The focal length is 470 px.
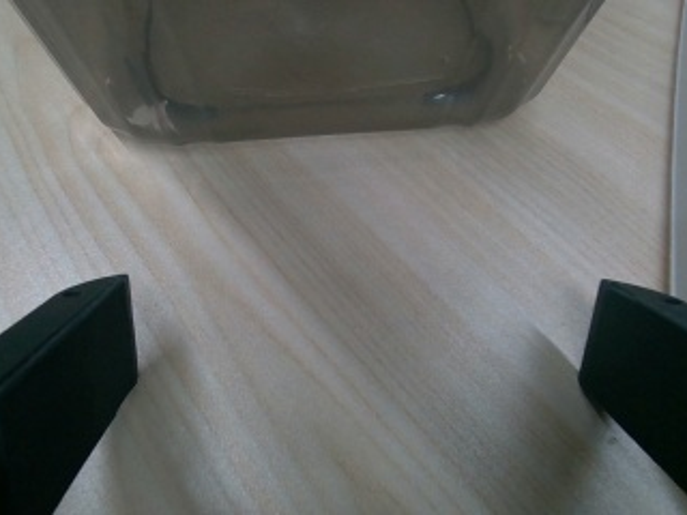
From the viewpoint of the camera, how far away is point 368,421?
9.3 centimetres

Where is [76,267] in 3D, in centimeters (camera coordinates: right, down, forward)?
(-6.2, 0.2, 10.4)

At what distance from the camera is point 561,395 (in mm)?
98

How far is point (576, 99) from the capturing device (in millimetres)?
137

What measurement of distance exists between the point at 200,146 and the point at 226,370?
2.38 inches

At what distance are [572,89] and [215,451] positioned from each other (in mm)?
135

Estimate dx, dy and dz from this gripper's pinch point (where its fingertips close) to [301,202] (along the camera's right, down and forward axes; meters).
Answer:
(-0.011, -0.020, 0.003)

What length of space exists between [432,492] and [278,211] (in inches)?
2.72

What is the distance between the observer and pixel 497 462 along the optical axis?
91mm

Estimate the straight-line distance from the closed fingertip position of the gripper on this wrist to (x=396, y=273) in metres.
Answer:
0.012

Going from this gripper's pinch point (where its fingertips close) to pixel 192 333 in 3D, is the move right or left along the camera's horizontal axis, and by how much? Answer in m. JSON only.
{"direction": "left", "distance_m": 0.033}

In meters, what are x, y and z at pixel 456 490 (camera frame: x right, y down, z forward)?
(0.021, 0.043, 0.088)

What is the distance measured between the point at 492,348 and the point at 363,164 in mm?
55

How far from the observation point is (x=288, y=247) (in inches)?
4.31

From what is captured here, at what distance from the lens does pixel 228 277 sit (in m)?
0.105

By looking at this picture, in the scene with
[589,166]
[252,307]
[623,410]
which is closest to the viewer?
[623,410]

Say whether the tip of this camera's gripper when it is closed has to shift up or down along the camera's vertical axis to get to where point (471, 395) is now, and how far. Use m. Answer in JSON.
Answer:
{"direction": "down", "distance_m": 0.022}

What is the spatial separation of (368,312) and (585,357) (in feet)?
0.146

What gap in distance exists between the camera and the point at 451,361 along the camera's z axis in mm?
100

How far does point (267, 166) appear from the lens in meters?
0.120

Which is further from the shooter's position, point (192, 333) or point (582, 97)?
point (582, 97)

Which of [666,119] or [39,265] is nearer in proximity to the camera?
[39,265]

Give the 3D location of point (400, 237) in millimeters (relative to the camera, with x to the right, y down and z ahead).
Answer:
(13, -5, 113)

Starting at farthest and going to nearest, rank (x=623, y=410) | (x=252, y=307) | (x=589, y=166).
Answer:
1. (x=589, y=166)
2. (x=252, y=307)
3. (x=623, y=410)

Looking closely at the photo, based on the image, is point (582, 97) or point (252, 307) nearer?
point (252, 307)

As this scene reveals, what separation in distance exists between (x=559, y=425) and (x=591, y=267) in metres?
0.038

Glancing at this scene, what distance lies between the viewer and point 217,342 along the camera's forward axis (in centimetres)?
9.8
